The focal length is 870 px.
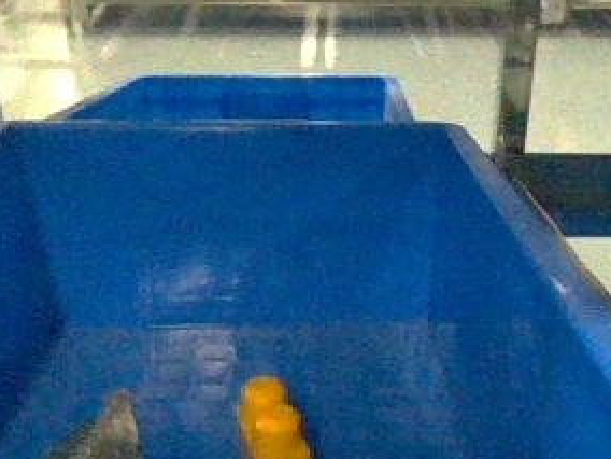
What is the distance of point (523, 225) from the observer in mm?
446

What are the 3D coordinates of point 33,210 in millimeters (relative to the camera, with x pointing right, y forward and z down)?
(-206, 689, -14)

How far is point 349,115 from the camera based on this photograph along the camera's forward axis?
1.118m

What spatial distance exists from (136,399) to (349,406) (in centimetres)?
14.9

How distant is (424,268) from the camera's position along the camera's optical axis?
0.696 meters

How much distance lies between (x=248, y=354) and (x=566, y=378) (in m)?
0.365

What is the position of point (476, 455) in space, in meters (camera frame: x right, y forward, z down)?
(0.103, 0.514, 0.138)

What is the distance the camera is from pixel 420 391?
0.609 meters

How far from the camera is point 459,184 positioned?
59.4 cm

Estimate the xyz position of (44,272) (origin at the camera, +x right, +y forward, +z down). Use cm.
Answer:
(-20.2, 70.1, 3.4)

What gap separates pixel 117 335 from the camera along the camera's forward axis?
2.333 ft

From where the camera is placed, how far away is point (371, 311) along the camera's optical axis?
2.323ft

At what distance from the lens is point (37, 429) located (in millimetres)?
589

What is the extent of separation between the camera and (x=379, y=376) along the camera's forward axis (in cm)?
63.1
